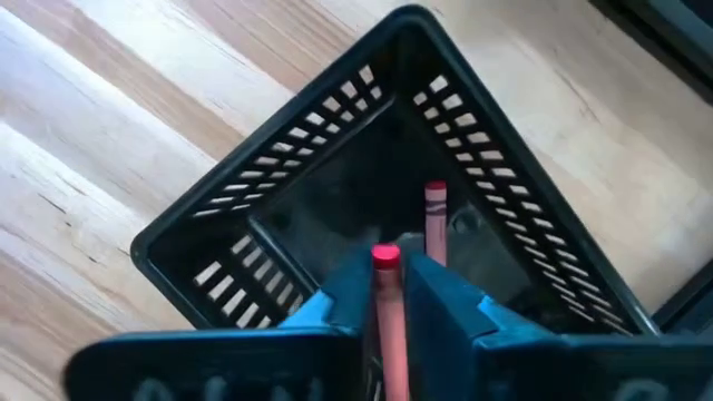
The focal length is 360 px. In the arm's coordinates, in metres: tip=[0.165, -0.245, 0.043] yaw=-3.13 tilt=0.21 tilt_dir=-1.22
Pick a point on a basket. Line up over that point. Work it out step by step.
Basket: at (394, 124)
Going straight down, the gripper lands at: (394, 223)
Offset right in the image ≈ -0.001 m
Offset up in the image ≈ 0.043 m
Image right, in the arm's axes = (cos(yaw), sin(yaw)) = (cos(-3.13), sin(-3.13)) = (-1.000, -0.012)
Image up, in the arm's axes = (-sin(yaw), cos(yaw)) = (0.012, -1.000)
Move = offset right × image right + offset up × image up = -0.001 × (-1.000, -0.012) + 0.043 × (0.012, -1.000) = (0.002, -0.043) m
Goal = tip + move = (0.165, -0.245) + (0.002, -0.043) = (0.167, -0.288) m
Length of the move = √(0.002² + (-0.043)²) = 0.043 m
Already lined up (within 0.02 m)? 0.043 ≥ 0.02, so no
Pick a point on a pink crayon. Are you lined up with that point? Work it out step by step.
Pink crayon: at (439, 251)
Going straight down, the gripper lands at: (394, 223)
Offset right in the image ≈ 0.020 m
Offset up in the image ≈ -0.010 m
Image right, in the arm's axes = (cos(yaw), sin(yaw)) = (cos(-3.13), sin(-3.13)) = (-1.000, -0.012)
Image up, in the arm's axes = (-sin(yaw), cos(yaw)) = (0.012, -1.000)
Move = offset right × image right + offset up × image up = 0.020 × (-1.000, -0.012) + (-0.010) × (0.012, -1.000) = (-0.020, 0.010) m
Goal = tip + move = (0.165, -0.245) + (-0.020, 0.010) = (0.145, -0.235) m
Length of the move = √((-0.020)² + 0.010²) = 0.022 m
Lined up (within 0.02 m)? 0.022 ≥ 0.02, so no
